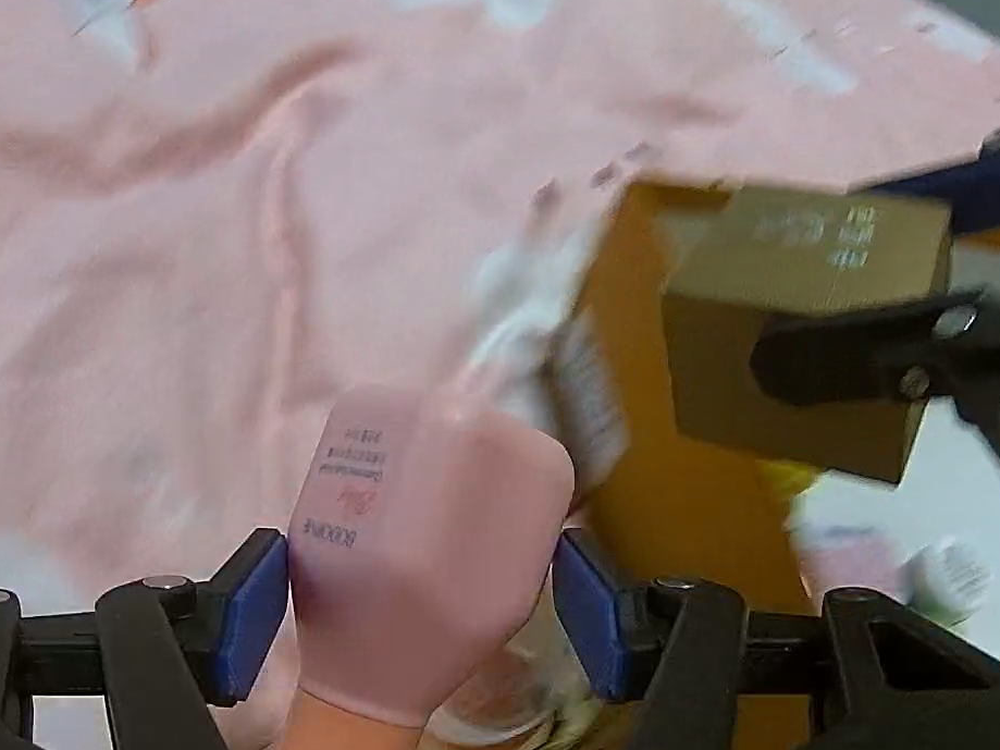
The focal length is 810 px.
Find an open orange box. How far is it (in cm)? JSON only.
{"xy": [676, 501], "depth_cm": 26.5}
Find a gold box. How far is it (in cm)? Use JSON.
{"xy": [733, 368], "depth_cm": 16.1}
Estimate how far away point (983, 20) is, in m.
1.903
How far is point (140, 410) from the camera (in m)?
0.255
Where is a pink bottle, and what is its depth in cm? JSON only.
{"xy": [424, 530], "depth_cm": 13.3}
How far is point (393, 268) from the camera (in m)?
0.353
